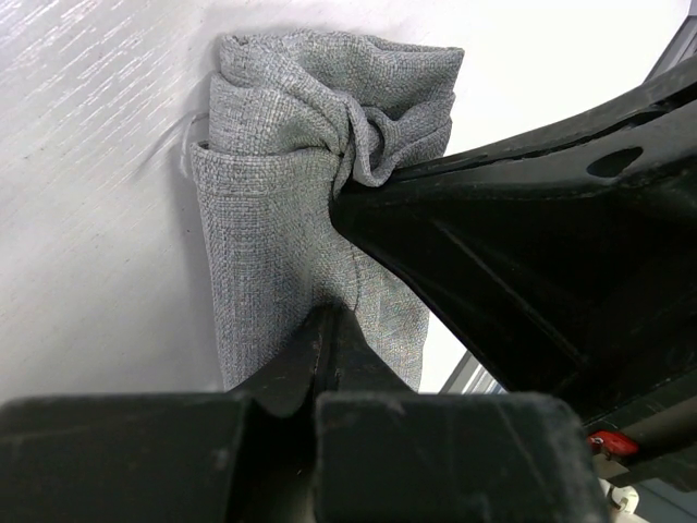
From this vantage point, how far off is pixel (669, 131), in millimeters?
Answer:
I'd say 71 millimeters.
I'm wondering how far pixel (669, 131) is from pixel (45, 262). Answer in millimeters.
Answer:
122 millimeters or so.
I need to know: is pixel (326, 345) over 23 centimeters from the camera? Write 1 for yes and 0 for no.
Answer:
0
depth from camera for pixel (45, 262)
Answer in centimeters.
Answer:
Its depth is about 8.9 centimeters.
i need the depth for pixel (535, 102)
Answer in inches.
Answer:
Estimated at 9.2 inches.
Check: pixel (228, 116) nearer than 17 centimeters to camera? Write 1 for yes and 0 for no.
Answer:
1
